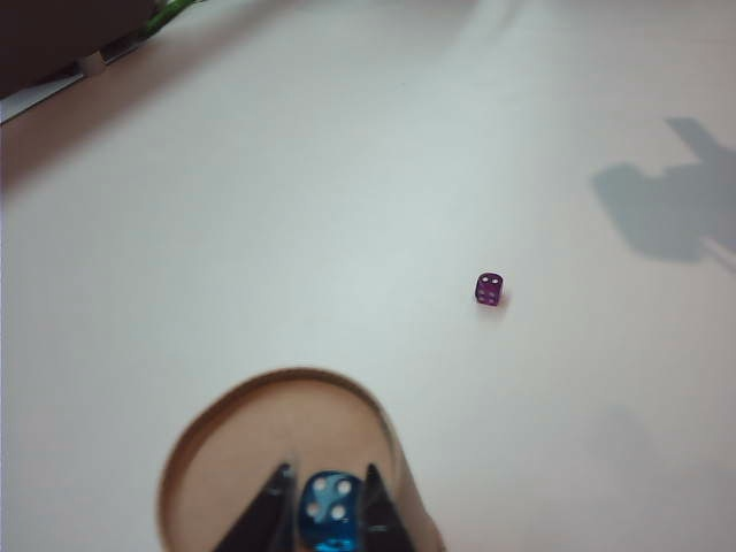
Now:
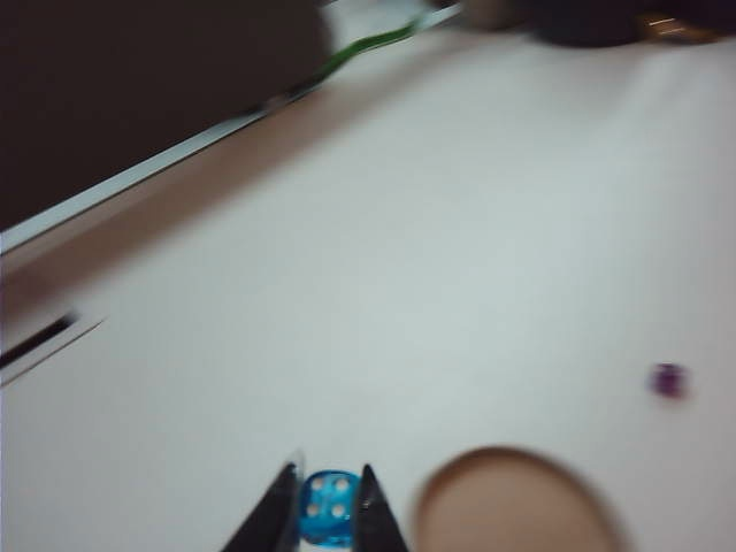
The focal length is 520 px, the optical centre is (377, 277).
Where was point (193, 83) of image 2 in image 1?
out of view
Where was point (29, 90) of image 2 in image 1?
out of view
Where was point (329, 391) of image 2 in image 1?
[161, 357]
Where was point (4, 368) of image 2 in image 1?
out of view
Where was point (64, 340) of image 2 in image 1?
out of view
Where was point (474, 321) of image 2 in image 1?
[317, 262]
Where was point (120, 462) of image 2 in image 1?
out of view
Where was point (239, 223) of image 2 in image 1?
[56, 193]
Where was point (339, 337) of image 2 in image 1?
[173, 299]
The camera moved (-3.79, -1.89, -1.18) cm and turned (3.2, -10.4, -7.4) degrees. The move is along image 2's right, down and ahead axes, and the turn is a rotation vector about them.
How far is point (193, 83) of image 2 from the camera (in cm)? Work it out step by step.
In image 1: out of view, so can't triangulate
Estimated depth ≈ 49.2 cm
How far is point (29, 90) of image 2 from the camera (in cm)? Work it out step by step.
In image 1: out of view, so can't triangulate
Estimated depth ≈ 39.0 cm
